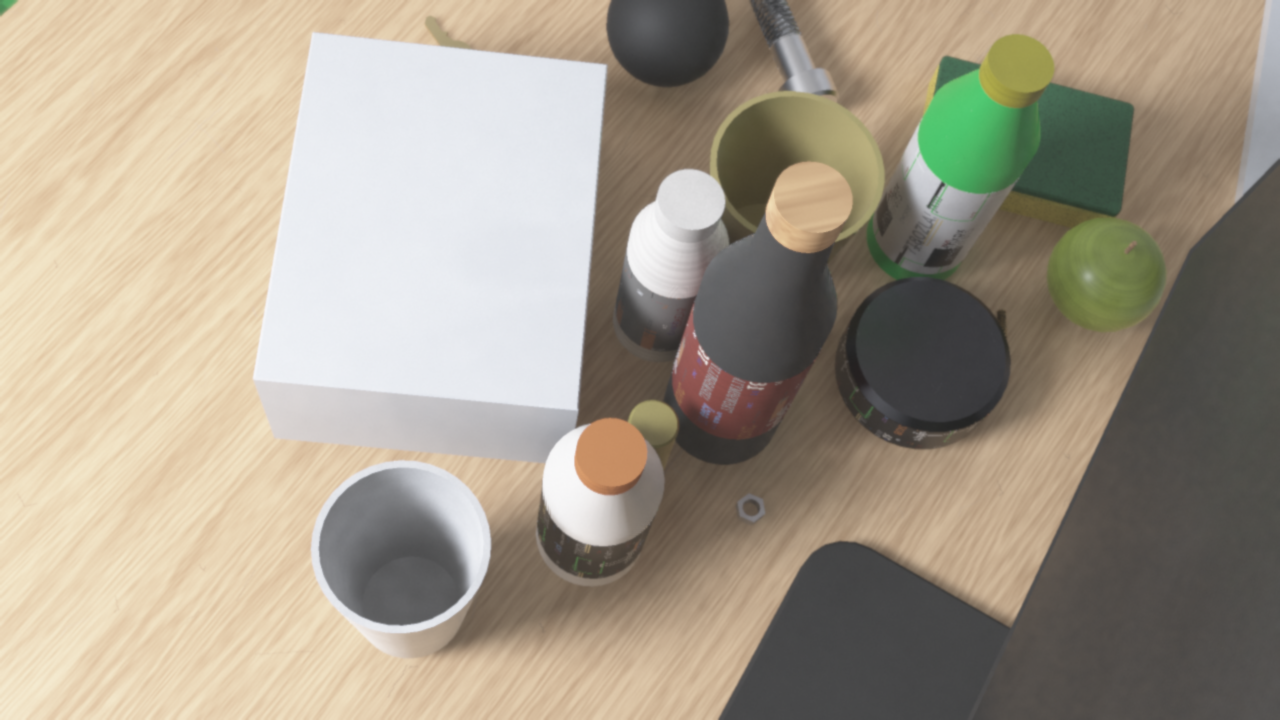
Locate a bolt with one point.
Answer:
(791, 50)

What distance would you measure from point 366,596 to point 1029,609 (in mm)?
308

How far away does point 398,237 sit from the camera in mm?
718

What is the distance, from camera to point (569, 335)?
70.8 centimetres

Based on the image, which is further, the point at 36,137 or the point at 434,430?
the point at 36,137

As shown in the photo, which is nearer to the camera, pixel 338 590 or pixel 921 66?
pixel 338 590

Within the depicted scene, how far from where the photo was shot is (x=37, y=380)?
75.9cm

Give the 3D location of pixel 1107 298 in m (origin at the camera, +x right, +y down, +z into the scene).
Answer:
(0.238, -0.031, 0.784)

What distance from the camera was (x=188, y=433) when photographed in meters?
0.757

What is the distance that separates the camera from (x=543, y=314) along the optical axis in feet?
2.331

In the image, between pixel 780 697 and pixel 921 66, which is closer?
pixel 780 697

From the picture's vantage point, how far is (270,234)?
80.1 cm

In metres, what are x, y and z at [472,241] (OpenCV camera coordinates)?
(-0.078, -0.055, 0.721)

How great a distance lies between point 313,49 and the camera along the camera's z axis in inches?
29.56

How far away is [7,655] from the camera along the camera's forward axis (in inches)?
27.90

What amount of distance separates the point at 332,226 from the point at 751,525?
9.87 inches

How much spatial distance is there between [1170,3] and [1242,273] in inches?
15.35

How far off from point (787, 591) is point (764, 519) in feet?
0.129

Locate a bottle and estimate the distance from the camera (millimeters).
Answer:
[668, 264], 700 millimeters
